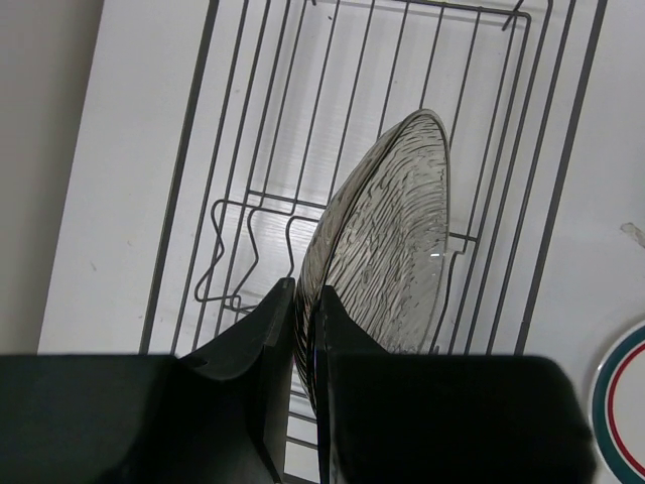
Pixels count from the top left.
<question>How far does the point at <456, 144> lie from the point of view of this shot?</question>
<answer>Looks like 0.354 m.</answer>
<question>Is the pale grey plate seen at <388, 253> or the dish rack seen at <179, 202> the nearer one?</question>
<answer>Pretty sure it's the pale grey plate.</answer>
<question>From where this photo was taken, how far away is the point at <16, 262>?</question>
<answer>It's about 0.402 m away.</answer>
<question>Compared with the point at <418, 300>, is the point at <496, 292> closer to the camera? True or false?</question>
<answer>False</answer>
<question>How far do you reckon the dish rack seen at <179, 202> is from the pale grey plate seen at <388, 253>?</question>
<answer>Just about 0.293 m.</answer>
